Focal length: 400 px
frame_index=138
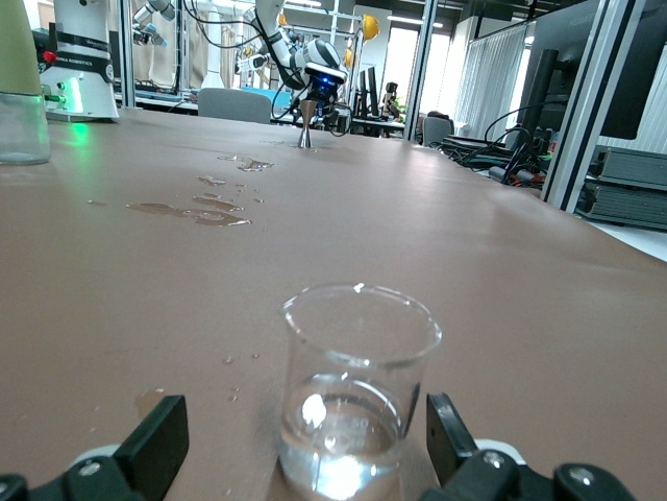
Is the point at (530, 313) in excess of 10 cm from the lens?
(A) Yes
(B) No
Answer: A
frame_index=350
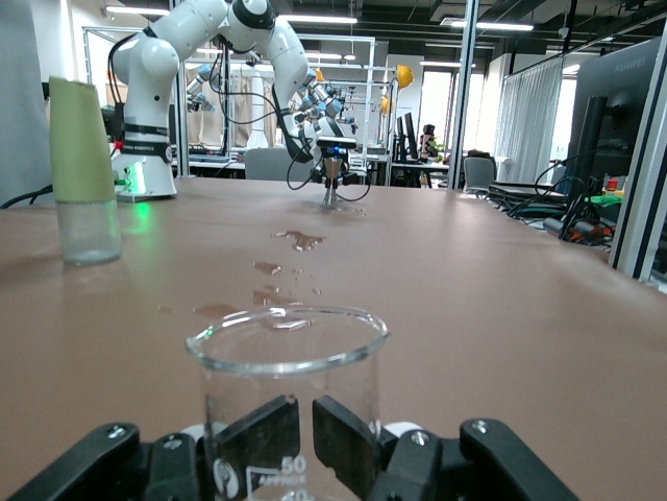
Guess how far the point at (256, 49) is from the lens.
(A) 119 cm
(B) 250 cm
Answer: A
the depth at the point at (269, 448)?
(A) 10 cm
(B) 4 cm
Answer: A
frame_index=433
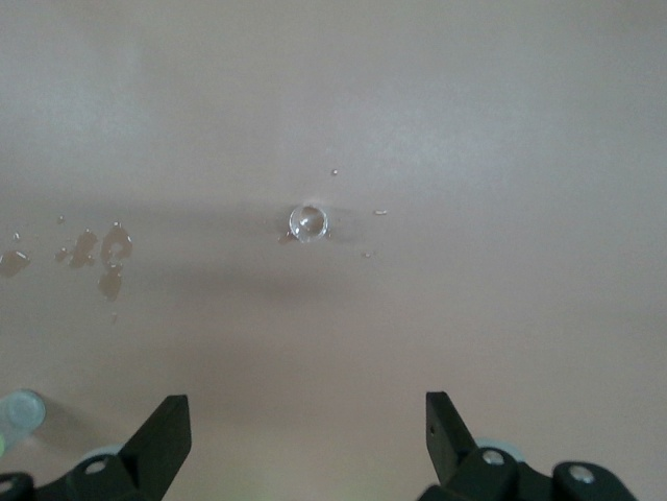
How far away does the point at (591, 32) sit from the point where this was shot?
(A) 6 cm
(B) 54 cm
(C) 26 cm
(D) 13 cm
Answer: B
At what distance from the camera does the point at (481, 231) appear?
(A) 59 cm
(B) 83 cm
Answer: A
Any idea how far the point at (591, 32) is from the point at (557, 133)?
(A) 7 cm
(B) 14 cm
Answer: B
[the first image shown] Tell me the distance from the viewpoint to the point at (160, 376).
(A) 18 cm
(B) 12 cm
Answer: A
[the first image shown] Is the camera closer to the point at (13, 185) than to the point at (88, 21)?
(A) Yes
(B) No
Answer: A
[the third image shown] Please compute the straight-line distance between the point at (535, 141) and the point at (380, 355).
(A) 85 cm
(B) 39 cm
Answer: B
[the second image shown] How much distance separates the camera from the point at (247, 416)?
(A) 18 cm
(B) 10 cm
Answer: B
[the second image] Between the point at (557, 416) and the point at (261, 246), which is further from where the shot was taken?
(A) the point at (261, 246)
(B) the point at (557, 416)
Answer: A
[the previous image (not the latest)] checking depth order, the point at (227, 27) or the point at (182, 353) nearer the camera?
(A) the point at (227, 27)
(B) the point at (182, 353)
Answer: B
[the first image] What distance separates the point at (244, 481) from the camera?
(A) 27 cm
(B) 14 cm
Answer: B
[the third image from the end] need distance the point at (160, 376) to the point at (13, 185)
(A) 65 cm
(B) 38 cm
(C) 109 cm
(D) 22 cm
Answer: B
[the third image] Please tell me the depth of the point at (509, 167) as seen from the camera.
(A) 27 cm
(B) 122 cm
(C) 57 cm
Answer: C
